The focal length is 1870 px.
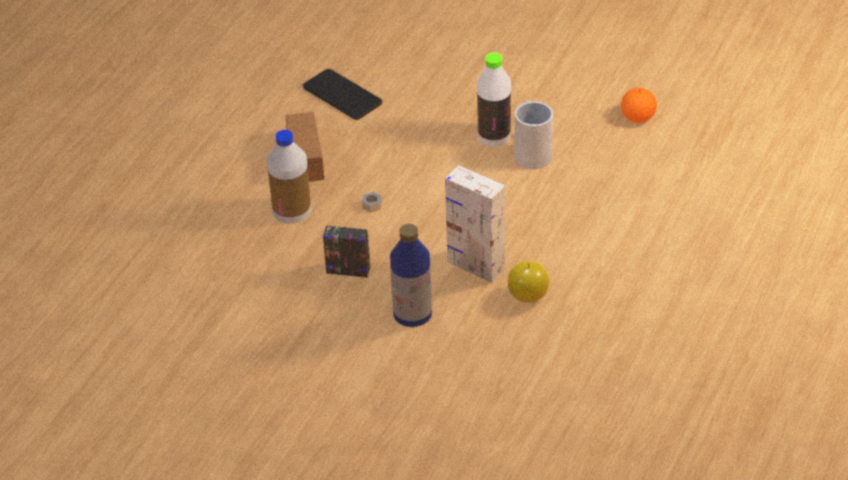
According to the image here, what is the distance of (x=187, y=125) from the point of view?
347.7 cm

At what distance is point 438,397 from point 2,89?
116.0 centimetres

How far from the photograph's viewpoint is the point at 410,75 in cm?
356.7

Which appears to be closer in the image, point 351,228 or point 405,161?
point 351,228

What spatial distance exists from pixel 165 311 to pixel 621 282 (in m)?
0.765

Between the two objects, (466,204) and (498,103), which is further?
(498,103)

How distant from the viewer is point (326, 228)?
3.129 m

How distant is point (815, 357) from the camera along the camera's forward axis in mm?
3002

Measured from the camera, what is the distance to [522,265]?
121.50 inches

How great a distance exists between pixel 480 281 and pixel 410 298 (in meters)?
0.169

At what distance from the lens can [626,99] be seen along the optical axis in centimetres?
341.5

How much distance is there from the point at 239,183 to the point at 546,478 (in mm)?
865

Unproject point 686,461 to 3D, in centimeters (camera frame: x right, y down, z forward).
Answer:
(40.1, 33.8, 285.3)

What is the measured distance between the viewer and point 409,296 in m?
3.030

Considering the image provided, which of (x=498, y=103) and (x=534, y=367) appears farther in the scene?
(x=498, y=103)

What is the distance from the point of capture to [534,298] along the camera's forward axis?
308.2 centimetres

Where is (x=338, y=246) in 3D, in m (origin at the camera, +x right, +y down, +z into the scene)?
(-0.143, 0.011, 3.126)
